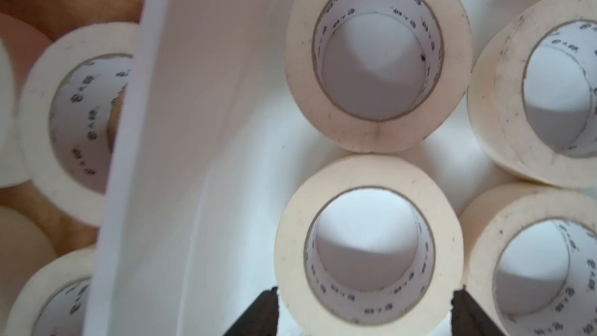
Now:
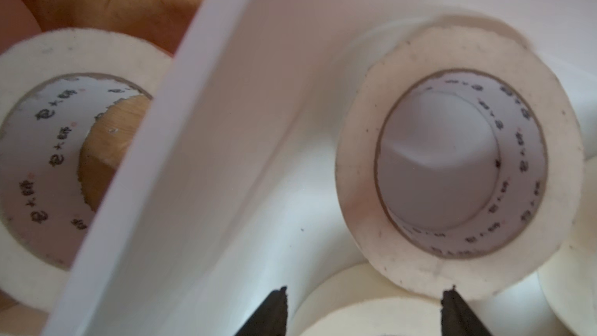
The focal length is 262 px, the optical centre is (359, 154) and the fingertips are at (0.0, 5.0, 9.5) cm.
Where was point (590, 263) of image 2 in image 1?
[493, 100]
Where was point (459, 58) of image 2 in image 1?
out of view
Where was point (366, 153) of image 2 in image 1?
[305, 60]
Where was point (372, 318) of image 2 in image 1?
[338, 177]
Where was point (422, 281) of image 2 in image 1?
[368, 142]
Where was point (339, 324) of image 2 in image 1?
[315, 186]
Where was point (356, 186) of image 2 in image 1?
[303, 85]
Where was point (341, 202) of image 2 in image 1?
[296, 100]
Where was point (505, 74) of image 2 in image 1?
out of view
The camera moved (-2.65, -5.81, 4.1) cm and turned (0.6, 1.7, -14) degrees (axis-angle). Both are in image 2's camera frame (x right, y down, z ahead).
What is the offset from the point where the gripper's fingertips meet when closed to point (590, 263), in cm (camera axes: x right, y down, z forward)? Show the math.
Match in image 1: (493, 100)
Lens distortion: small, but non-square pixels can throw off triangulation
Estimated depth ≈ 12.4 cm
Right of the camera ≈ 11.0 cm
Down from the camera ≈ 4.9 cm
From the fingertips = (right, down, depth) - fingertips = (11.0, 4.9, 12.4) - (0.0, 5.0, 9.5) = (11.0, -0.1, 2.9) cm
Between the fingers? no
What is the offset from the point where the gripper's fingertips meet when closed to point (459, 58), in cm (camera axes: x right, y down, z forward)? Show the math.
Match in image 1: out of view, so can't triangulate
Estimated depth ≈ 11.9 cm
Right of the camera ≈ 4.6 cm
Down from the camera ≈ -4.1 cm
From the fingertips = (right, down, depth) - fingertips = (4.6, -4.1, 11.9) - (0.0, 5.0, 9.5) = (4.6, -9.1, 2.4) cm
Between the fingers? no
